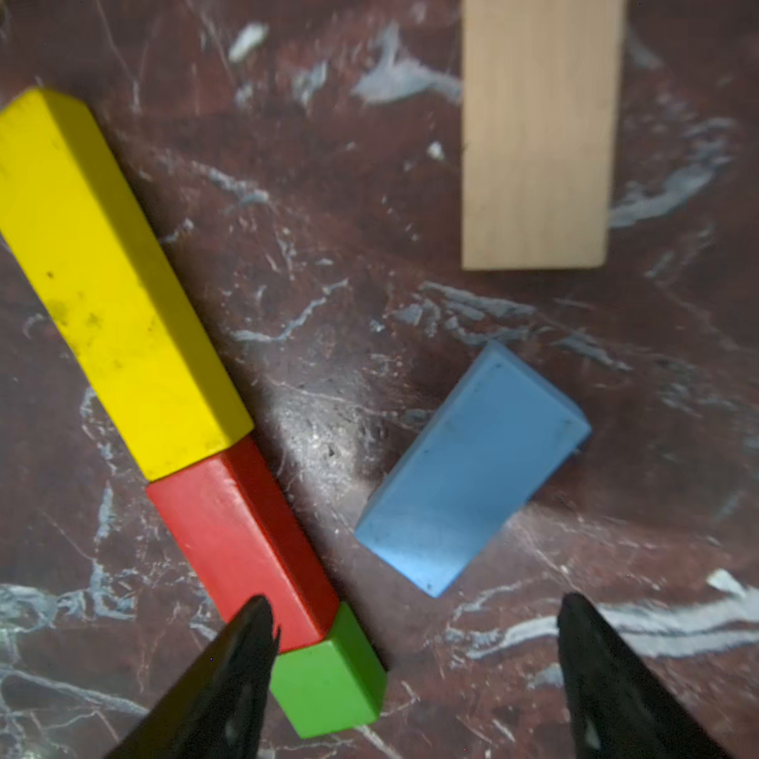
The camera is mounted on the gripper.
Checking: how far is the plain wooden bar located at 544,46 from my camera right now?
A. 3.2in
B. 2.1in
A.
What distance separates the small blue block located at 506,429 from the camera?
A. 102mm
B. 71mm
A.
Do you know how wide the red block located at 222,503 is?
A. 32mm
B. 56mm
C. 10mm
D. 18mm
A.
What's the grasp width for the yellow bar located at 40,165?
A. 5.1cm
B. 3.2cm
B.
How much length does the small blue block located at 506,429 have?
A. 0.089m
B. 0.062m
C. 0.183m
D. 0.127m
B.
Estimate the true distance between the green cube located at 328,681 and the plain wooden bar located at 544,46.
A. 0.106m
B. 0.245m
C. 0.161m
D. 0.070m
C.
